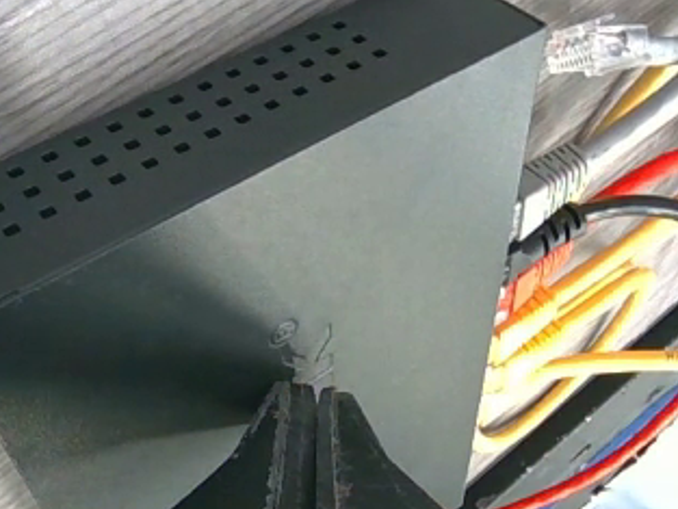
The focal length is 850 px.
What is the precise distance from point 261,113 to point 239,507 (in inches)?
2.25

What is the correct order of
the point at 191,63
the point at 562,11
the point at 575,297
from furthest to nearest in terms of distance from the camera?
the point at 575,297 → the point at 562,11 → the point at 191,63

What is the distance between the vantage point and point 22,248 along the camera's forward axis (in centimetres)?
10.3

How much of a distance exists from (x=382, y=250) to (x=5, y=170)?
6.0 cm

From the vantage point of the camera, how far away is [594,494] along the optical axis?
458 millimetres

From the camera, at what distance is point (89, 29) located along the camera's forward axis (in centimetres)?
11.3

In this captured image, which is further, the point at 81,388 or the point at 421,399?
the point at 421,399

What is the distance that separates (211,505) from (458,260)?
0.084 meters

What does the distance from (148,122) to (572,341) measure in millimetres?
222

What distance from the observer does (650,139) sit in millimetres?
249

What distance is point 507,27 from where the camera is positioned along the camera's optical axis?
0.443ft

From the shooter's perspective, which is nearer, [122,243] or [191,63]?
[122,243]

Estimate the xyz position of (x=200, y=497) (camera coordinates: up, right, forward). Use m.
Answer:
(-0.026, -0.015, 0.091)

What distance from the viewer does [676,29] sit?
0.219 metres

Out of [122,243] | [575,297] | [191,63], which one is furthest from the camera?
[575,297]

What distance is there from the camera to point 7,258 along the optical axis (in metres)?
0.102

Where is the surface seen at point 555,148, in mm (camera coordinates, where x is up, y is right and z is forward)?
(25, 51, 201)

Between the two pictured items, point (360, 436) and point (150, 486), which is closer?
point (360, 436)

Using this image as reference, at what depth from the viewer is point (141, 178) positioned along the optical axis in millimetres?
112

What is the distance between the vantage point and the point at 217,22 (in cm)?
12.6

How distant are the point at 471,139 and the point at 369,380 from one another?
0.172 ft

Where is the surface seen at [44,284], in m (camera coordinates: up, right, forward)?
(-0.004, -0.035, 0.100)
